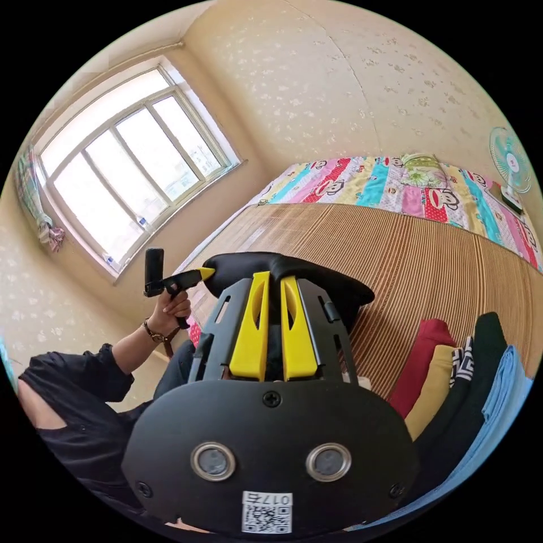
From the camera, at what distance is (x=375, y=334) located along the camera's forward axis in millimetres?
356

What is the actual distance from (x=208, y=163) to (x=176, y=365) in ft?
6.955

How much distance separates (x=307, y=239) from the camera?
2.320 ft

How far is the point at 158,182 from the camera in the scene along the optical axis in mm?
1306

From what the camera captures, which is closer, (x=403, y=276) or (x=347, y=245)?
(x=403, y=276)

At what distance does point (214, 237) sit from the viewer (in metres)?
1.209

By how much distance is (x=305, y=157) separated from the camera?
1.408 metres

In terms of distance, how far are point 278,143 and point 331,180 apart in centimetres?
100.7

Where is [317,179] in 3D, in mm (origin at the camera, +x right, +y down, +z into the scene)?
(378, -764, 1075)

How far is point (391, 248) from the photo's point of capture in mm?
477

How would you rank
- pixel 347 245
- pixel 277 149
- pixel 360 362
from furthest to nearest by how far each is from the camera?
pixel 277 149
pixel 347 245
pixel 360 362

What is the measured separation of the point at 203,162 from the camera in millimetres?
1562

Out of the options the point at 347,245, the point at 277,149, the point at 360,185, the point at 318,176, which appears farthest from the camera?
the point at 277,149

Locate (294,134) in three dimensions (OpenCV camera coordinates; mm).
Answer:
(262, -1477, 1248)

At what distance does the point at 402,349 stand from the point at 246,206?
1407mm

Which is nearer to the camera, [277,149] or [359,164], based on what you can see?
[359,164]

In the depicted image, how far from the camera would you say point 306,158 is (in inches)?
55.62

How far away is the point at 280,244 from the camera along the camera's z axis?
0.775 m

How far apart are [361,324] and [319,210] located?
652 mm

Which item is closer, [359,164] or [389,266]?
[389,266]

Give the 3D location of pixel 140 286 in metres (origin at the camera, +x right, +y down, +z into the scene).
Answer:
(-1.374, 0.093, 1.375)

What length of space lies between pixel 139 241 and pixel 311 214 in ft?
5.448

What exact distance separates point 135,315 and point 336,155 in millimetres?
2680
